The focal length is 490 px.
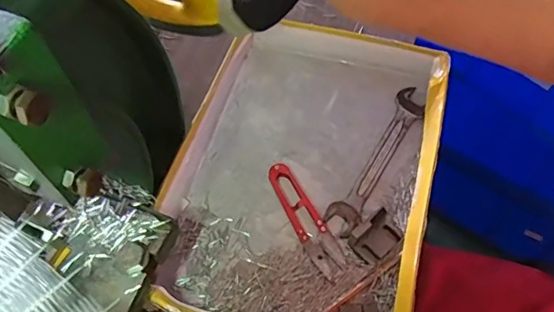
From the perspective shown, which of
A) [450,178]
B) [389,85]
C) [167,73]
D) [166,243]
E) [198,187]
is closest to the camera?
[166,243]

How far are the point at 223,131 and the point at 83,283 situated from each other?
0.199 m

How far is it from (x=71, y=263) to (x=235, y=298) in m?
0.129

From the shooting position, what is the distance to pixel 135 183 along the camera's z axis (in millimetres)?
389

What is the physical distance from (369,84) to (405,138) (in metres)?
0.070

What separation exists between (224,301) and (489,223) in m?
0.817

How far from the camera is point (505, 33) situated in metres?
0.297

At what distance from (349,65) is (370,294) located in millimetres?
242

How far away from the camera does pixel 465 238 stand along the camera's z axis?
1096 millimetres

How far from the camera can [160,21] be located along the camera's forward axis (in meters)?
0.408

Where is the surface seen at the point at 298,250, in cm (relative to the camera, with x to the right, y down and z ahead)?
(1.8, 8.1, 41.5)

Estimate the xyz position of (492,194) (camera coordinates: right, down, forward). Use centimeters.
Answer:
(43.1, 7.7, 97.5)

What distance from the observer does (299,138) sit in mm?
472

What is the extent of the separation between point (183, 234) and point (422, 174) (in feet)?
0.700

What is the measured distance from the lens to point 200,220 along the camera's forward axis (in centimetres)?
43.4

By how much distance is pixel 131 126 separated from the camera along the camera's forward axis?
0.348 metres

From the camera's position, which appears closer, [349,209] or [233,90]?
[349,209]

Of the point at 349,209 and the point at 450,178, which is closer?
the point at 349,209

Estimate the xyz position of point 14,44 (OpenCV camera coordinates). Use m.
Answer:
(-0.102, -0.043, 0.189)

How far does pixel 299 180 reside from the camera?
17.86 inches

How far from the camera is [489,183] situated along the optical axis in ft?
3.144

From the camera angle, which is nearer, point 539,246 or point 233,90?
point 233,90

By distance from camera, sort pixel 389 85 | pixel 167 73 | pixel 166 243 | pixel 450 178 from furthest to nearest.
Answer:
pixel 450 178
pixel 389 85
pixel 167 73
pixel 166 243
